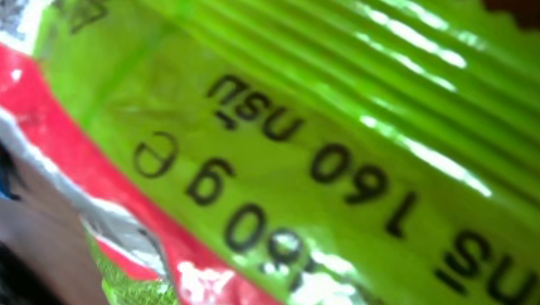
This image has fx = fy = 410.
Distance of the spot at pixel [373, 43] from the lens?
6.5 cm
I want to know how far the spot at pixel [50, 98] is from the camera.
9.0 cm
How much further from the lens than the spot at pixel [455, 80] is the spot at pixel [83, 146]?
2.3 cm
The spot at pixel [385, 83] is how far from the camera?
6.4 cm
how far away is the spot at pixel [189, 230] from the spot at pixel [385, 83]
3.9 cm
